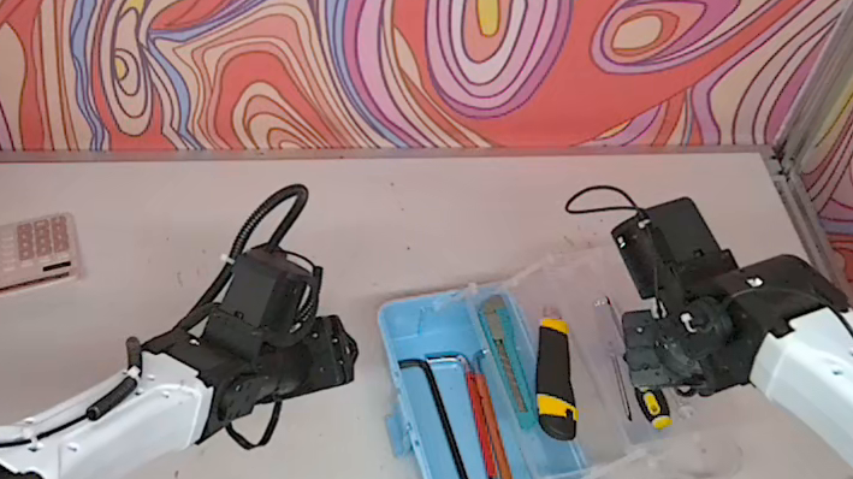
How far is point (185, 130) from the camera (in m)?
1.24
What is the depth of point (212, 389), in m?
0.63
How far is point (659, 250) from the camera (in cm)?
65.8
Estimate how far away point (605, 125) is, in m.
1.26
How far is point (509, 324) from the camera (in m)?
0.96
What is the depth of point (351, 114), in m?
1.24
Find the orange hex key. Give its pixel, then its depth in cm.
(503, 462), 93.4 cm
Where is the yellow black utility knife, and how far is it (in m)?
(557, 417), 0.881 m
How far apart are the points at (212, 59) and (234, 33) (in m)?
0.05
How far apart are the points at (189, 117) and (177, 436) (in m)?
0.69
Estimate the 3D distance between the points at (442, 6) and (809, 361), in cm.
70.7
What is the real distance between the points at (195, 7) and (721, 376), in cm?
74.3
